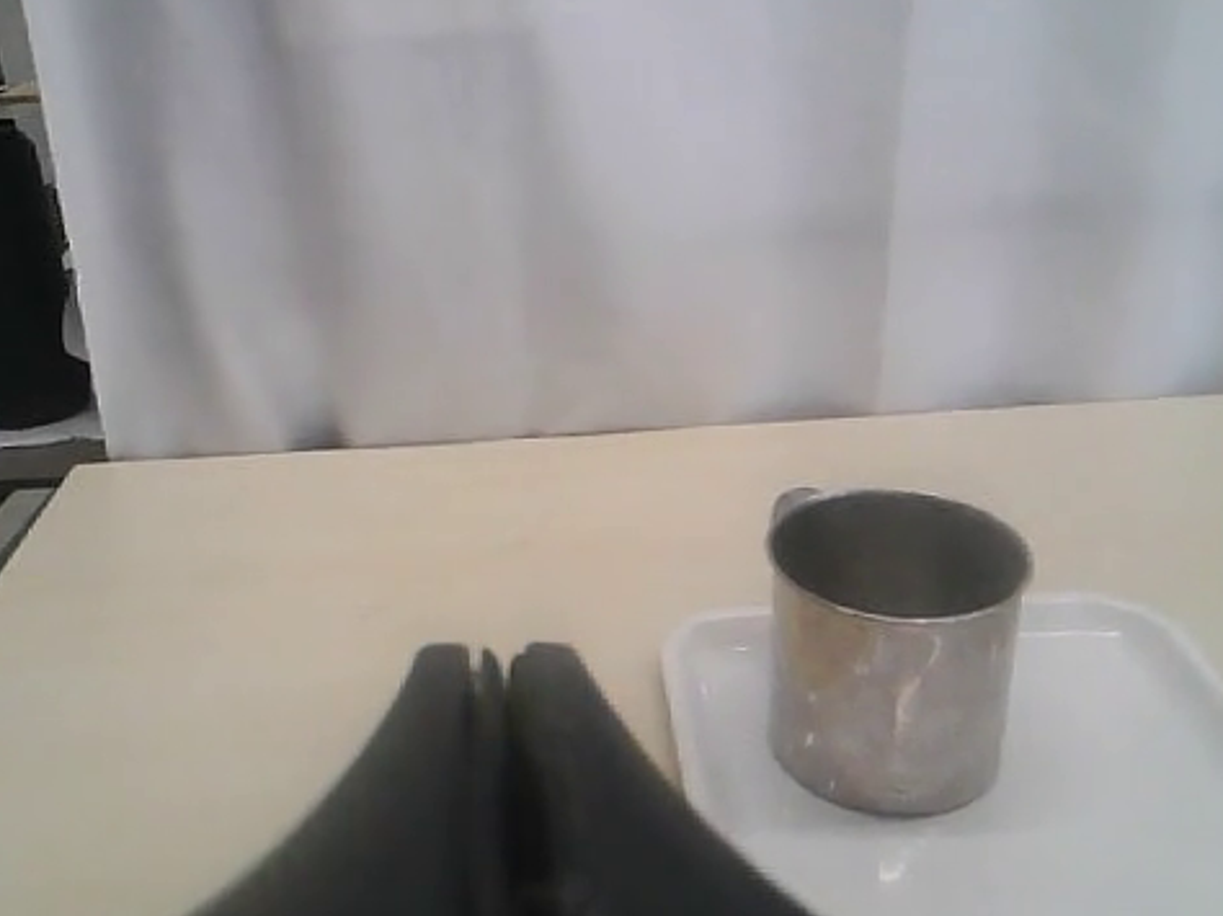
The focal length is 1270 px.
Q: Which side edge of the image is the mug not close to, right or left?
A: left
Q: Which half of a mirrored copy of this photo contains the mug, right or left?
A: left
